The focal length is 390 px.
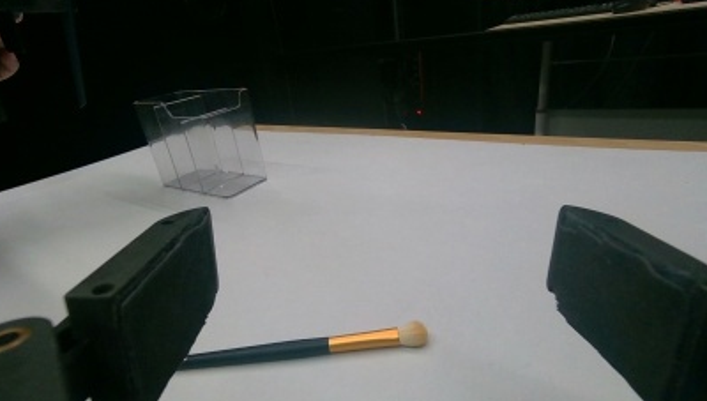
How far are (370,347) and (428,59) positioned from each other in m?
2.099

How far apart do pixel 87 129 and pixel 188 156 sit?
0.909 metres

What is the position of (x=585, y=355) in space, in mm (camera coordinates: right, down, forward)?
(102, 68, 170)

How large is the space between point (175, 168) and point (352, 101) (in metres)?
1.357

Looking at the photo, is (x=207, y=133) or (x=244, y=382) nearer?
(x=244, y=382)

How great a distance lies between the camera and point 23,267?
0.309 meters

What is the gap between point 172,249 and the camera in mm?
72

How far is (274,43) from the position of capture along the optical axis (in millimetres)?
1594

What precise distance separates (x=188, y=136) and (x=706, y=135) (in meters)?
1.700

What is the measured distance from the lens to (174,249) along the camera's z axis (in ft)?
0.237

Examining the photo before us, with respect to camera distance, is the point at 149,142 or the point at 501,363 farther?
the point at 149,142

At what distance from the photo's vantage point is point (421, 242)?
27.2 cm

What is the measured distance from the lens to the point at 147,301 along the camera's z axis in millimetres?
63

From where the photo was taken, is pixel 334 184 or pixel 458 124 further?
pixel 458 124

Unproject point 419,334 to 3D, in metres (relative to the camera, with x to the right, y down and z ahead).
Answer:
(0.032, 0.064, 0.184)

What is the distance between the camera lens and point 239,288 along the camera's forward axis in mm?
248

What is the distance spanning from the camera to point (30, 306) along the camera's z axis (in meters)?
0.258

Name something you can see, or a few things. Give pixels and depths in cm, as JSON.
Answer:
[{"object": "organizer", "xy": [205, 142], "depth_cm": 37.2}]
